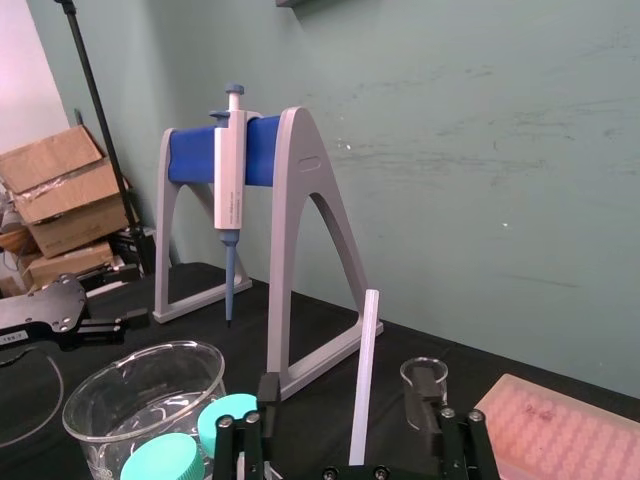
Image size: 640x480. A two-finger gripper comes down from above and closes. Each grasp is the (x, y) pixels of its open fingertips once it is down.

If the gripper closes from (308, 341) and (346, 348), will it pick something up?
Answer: No

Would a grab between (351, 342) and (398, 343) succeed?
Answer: Yes

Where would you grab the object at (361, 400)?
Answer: [[344, 354], [387, 364]]

